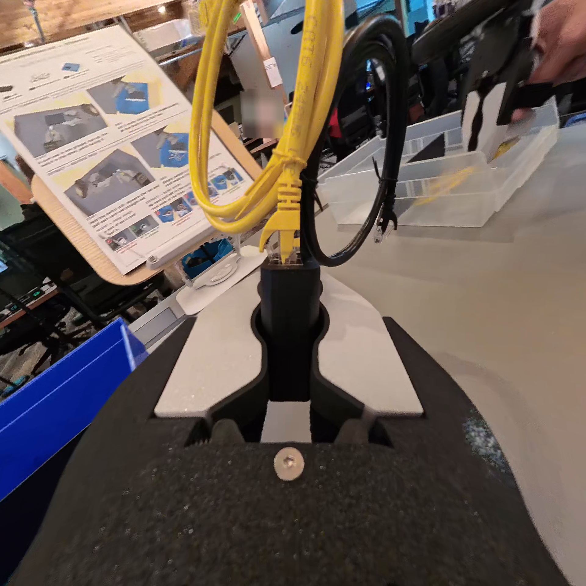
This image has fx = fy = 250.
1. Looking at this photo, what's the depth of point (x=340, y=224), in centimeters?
It's 52.1 centimeters away.
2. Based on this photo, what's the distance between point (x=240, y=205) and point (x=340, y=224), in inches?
Around 18.0 inches, point to point.
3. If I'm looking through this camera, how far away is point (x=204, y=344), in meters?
Estimated at 0.082 meters.
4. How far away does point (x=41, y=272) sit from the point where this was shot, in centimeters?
Somewhere near 132.2 centimeters.
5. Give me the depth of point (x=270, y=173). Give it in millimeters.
That's 85 millimeters.
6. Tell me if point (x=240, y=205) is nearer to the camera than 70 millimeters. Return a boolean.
false
